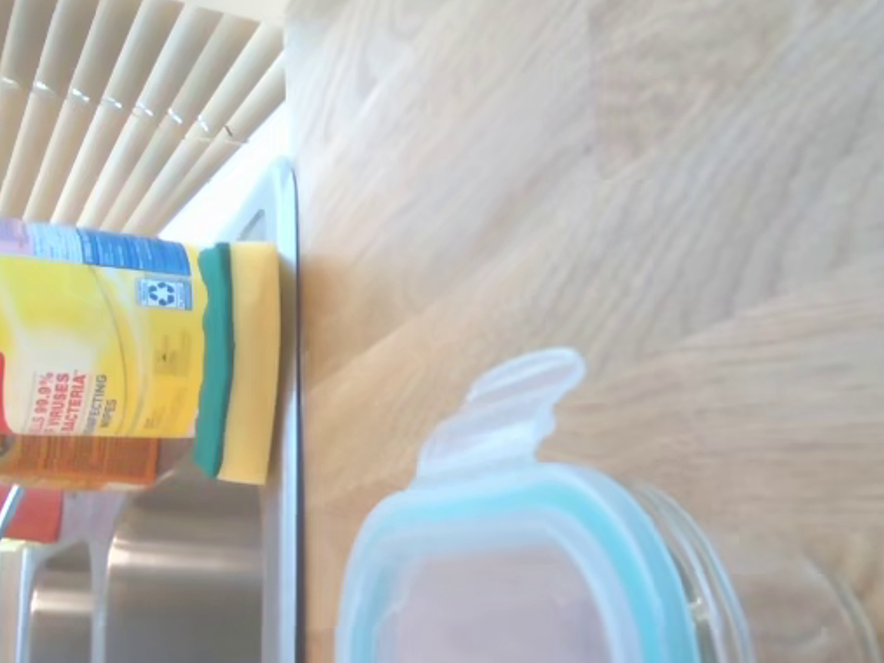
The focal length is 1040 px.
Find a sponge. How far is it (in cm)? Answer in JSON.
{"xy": [241, 323], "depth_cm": 44.8}
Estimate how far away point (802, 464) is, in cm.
21.3
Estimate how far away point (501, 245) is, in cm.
32.1
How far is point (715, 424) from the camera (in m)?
0.236
